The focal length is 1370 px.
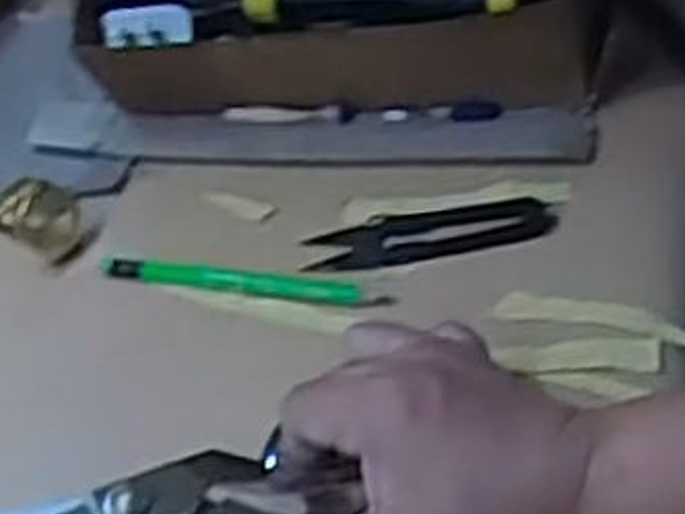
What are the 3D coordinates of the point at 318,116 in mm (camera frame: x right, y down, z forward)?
(-10, -62, 610)

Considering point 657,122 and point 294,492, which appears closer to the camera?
point 294,492

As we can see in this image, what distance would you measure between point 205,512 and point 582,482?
12.1 cm

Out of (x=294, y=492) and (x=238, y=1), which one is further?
(x=238, y=1)

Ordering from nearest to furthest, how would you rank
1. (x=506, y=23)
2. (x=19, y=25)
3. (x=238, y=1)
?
(x=506, y=23), (x=238, y=1), (x=19, y=25)

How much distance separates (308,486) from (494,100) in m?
0.217

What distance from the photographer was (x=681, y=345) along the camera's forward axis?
49.7 cm

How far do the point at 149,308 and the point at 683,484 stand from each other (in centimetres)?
24.1

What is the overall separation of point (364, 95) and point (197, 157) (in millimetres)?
79

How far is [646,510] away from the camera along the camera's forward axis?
0.414 metres

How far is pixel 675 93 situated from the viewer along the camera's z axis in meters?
0.590

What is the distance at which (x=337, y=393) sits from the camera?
439mm

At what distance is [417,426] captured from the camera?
42.2cm

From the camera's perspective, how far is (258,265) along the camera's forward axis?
55.9 cm

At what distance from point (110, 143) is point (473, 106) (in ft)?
0.542

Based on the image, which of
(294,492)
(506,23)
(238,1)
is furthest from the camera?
(238,1)

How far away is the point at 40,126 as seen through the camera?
2.106ft

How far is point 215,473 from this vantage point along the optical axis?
45.1cm

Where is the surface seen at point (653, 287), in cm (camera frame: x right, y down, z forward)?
(12.3, 1.2, 53.9)

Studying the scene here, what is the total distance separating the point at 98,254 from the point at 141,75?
81mm

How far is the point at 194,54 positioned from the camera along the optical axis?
57.8 cm

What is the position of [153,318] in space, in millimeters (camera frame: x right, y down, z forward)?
(-76, 25, 561)
